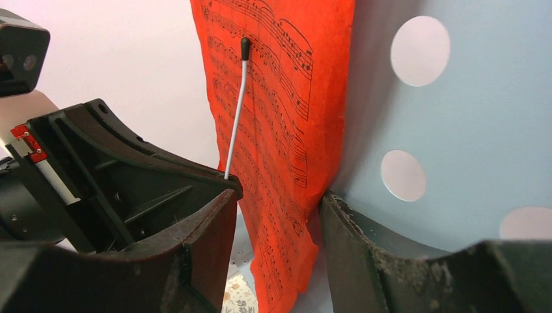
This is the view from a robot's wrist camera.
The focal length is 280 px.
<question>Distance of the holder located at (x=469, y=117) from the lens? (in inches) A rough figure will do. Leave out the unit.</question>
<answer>3</answer>
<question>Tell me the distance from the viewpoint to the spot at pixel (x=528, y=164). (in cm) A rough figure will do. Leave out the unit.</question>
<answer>7</answer>
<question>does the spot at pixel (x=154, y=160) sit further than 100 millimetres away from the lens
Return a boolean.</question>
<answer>True</answer>
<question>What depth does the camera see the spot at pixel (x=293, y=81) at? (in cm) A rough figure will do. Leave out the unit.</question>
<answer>12</answer>
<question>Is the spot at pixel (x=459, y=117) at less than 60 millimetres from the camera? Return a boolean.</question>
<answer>False</answer>
